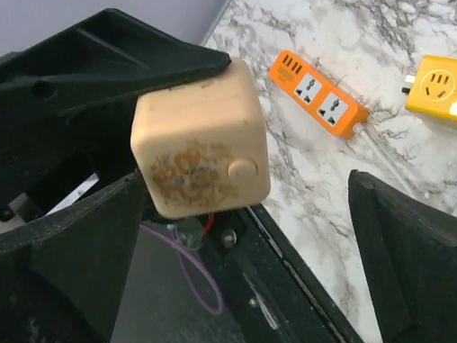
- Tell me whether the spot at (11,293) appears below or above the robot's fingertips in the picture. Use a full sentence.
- In the picture, the spot at (11,293) is below the robot's fingertips.
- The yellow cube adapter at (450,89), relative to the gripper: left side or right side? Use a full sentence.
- Relative to my fingers, the yellow cube adapter at (450,89) is on my right.
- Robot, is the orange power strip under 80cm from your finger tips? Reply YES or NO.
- YES
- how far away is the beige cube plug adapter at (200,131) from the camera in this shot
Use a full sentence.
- The beige cube plug adapter at (200,131) appears at a camera distance of 14.3cm.
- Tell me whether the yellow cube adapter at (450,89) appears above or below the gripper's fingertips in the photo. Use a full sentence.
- In the photo, the yellow cube adapter at (450,89) is above the gripper's fingertips.
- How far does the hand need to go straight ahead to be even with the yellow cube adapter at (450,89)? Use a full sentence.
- Depth-wise, along the approach, the yellow cube adapter at (450,89) lies in front of the fingers by 16.8cm.
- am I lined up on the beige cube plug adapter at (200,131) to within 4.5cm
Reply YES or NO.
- YES
